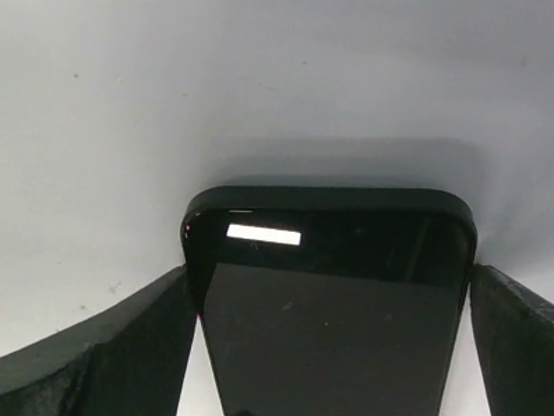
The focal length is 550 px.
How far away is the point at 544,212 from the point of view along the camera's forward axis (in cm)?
12.8

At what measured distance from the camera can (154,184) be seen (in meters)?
0.13

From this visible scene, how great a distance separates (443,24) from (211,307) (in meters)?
0.09

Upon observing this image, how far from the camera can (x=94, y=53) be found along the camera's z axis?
11.5cm

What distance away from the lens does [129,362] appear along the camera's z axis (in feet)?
0.34

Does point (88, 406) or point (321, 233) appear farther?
point (321, 233)

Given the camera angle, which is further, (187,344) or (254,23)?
(187,344)

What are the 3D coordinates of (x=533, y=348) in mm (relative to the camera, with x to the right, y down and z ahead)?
(47, 26, 95)

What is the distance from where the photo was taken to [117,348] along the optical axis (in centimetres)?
10.0

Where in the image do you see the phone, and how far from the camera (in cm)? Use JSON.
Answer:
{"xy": [327, 365], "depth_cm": 15.6}

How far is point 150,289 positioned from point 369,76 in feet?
0.23

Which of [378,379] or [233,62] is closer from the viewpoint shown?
[233,62]

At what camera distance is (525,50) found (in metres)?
0.10

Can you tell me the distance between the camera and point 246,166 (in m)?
0.13

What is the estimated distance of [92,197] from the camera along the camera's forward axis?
0.14 m

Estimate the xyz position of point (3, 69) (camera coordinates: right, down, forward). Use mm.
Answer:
(-56, -29, 120)

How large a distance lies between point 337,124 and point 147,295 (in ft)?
0.18

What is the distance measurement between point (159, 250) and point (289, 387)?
0.189 ft
